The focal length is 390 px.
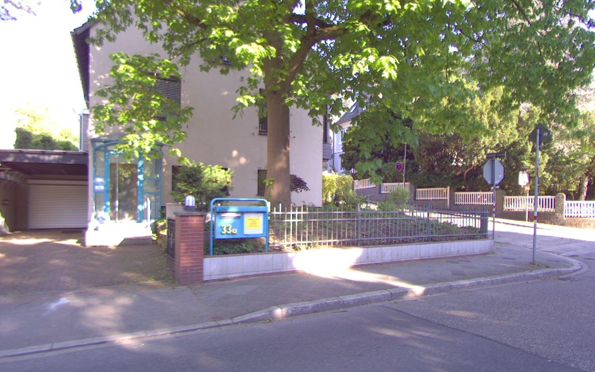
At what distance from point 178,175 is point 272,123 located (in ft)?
10.6

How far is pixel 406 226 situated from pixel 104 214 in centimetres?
926

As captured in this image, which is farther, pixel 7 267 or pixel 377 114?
pixel 377 114

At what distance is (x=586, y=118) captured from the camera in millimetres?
20962

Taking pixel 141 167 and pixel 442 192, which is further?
pixel 442 192

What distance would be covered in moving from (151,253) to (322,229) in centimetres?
419

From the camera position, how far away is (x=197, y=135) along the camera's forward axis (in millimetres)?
15048

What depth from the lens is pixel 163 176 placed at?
14.5 meters

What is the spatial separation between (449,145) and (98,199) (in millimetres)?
21088

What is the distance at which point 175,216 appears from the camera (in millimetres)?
6790

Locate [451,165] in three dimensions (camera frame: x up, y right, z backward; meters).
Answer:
(1.36, 10.50, -26.36)

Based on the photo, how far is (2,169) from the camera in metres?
16.7

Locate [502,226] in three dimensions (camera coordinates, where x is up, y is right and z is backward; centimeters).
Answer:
(-177, 929, -1735)

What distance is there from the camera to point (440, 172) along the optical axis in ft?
86.5

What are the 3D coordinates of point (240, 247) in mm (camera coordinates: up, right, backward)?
(-1141, -1099, -7476)

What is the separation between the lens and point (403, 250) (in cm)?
925

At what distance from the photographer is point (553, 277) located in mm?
7966

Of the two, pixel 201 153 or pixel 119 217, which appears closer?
pixel 119 217

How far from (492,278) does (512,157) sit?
17.6 meters

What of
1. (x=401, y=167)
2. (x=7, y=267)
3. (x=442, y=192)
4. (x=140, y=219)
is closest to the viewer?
(x=7, y=267)

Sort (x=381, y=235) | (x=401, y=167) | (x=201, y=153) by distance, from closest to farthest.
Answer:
(x=381, y=235) → (x=201, y=153) → (x=401, y=167)

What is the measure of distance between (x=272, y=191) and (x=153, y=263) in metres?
3.28

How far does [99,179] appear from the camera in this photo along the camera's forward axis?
12.3 metres
